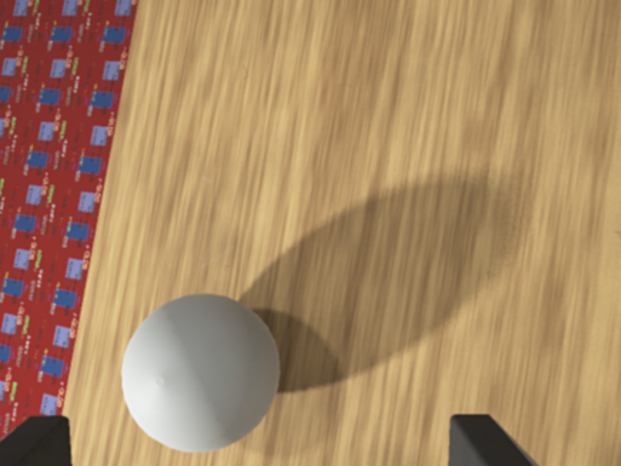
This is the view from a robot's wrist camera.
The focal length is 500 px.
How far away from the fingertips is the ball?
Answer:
roughly 6.3 cm
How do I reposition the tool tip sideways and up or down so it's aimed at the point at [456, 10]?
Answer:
right: 8.4 cm / up: 15.0 cm
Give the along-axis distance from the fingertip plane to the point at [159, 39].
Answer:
roughly 17.3 cm
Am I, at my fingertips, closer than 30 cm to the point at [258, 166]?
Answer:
yes
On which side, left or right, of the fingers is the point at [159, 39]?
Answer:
left
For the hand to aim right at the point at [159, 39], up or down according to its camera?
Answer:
up
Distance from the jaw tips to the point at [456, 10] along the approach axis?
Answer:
roughly 12.4 cm
